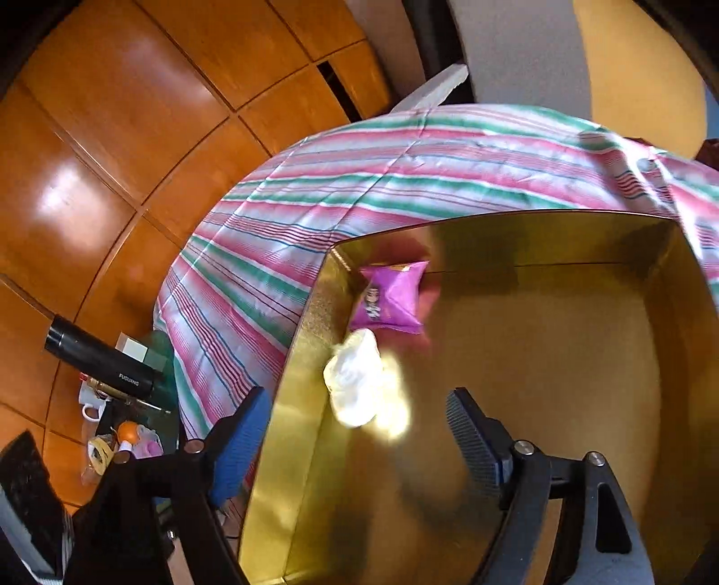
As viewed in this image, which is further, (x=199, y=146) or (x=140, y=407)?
(x=199, y=146)

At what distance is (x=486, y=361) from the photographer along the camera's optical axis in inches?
6.34

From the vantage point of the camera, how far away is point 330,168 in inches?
15.86

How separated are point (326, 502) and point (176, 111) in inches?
34.75

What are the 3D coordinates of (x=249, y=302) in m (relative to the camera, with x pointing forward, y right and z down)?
(0.319, -0.132, -0.015)

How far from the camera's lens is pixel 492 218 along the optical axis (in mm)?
152

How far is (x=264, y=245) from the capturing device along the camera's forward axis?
367 millimetres

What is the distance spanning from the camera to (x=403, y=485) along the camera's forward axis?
146mm

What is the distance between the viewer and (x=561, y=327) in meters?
0.145

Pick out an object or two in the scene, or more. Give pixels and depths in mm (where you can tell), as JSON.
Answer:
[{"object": "pink snack packet", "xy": [392, 298], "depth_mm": 183}, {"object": "striped bedspread", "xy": [279, 252], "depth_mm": 338}, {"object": "crumpled white bag", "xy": [355, 378], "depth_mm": 156}, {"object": "black flask", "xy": [101, 363]}, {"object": "gold box", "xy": [562, 360], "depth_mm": 135}, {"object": "green glass side table", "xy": [159, 364]}]

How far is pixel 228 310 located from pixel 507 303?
0.315 meters

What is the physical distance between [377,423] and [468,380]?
0.066m

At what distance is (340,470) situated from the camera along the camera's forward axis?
0.168 m

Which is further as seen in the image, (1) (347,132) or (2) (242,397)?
(1) (347,132)

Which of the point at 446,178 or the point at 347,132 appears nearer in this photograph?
the point at 446,178

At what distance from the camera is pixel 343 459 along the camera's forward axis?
172 mm

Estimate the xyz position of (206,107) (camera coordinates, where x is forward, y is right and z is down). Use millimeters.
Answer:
(528, -427, -587)

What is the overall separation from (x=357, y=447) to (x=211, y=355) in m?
0.224
